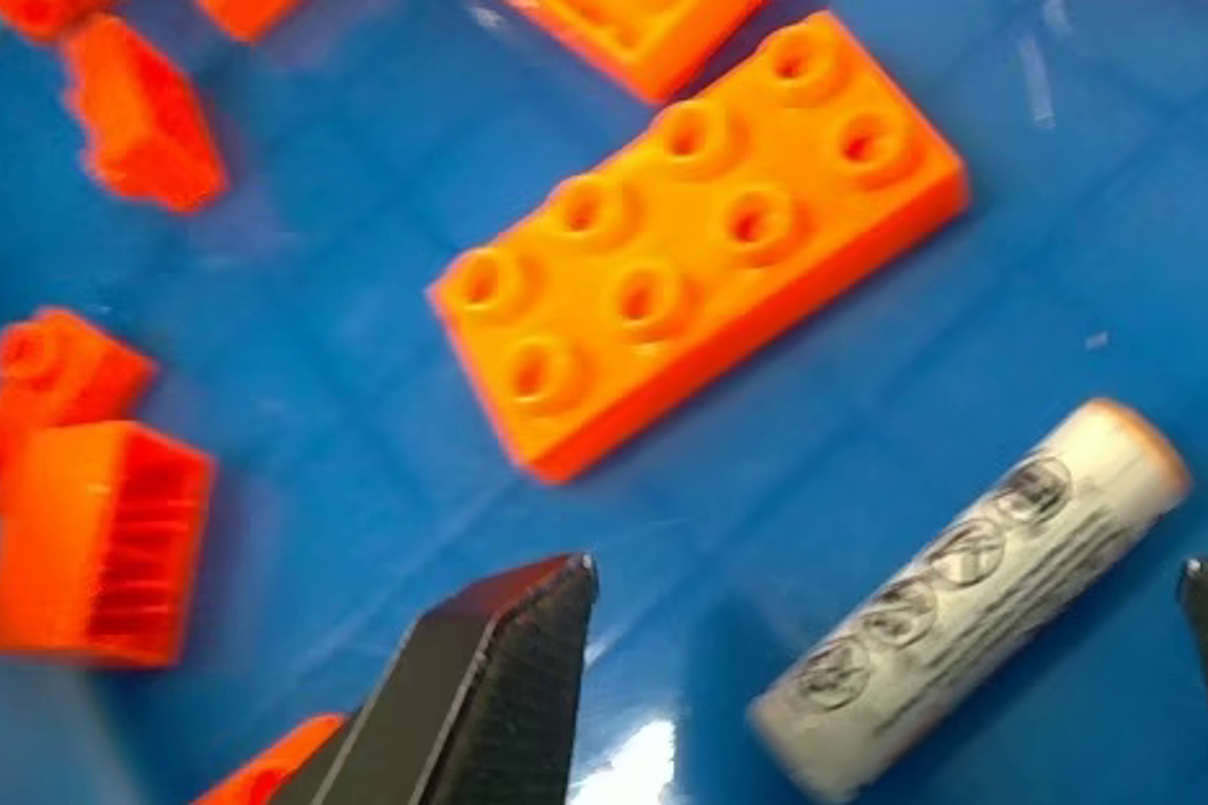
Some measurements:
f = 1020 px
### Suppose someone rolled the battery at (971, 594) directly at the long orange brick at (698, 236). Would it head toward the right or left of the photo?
Left.

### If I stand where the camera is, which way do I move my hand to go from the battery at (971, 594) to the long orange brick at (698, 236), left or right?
Left.

